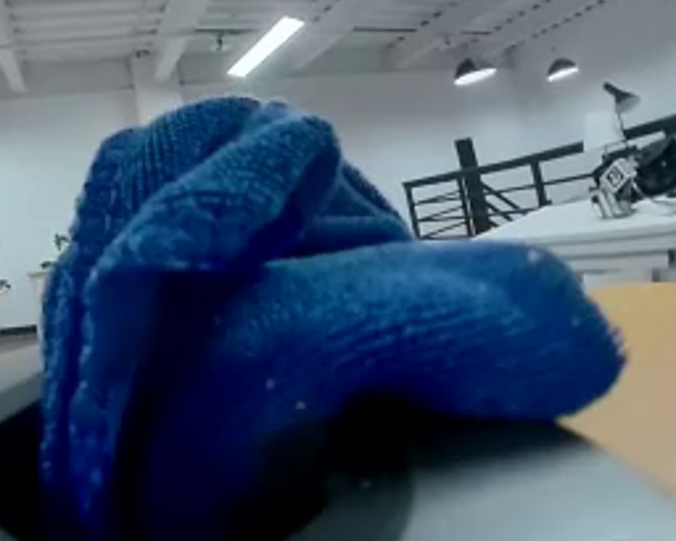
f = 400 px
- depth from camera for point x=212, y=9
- 280.0 centimeters.
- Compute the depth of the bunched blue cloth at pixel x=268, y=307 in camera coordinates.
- 7.5 centimeters.
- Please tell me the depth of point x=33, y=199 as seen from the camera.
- 283.4 centimeters.
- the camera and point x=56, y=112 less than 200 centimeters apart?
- No.
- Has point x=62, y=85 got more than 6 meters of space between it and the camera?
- No.
